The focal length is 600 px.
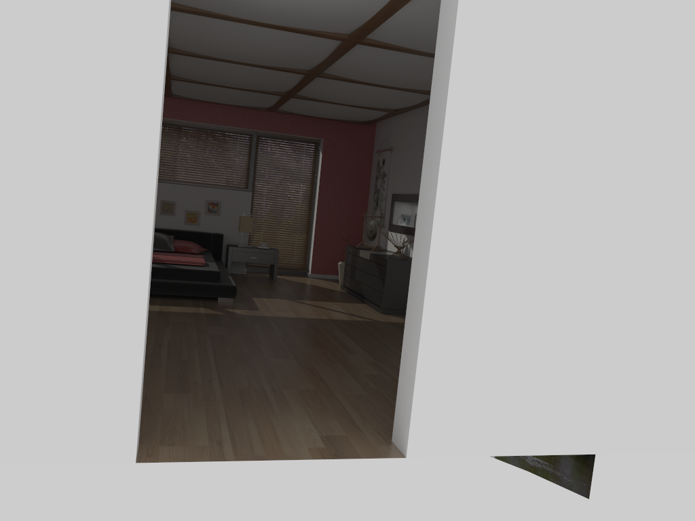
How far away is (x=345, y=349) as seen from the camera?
482 cm

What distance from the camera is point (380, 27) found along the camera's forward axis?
4099 mm

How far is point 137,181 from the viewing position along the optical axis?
2.36 m

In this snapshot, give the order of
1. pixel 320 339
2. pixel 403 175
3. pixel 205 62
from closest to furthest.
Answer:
1. pixel 320 339
2. pixel 205 62
3. pixel 403 175

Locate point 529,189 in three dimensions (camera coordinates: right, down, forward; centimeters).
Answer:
(86, -33, 283)

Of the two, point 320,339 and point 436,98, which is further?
point 320,339

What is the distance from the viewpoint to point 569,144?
2.86 metres

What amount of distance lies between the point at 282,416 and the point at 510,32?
2.20 m

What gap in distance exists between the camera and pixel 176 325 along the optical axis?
16.6 ft

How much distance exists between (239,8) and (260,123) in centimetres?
489

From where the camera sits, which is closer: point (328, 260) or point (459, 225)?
point (459, 225)

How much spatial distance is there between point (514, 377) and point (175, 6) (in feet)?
10.6

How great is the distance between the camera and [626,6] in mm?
2859

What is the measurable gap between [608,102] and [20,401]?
290 cm

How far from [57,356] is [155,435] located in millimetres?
658

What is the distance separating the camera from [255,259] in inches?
331

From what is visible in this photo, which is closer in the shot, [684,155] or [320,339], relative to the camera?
[684,155]

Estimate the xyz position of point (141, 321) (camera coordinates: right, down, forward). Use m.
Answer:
(-0.83, 0.25, 2.43)

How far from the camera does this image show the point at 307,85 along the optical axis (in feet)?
20.8

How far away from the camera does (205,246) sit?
844 centimetres

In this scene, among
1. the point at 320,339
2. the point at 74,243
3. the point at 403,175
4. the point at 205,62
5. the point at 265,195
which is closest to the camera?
the point at 74,243

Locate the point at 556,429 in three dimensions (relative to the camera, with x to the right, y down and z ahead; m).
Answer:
(1.05, 0.85, 3.03)

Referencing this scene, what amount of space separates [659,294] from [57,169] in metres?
2.88
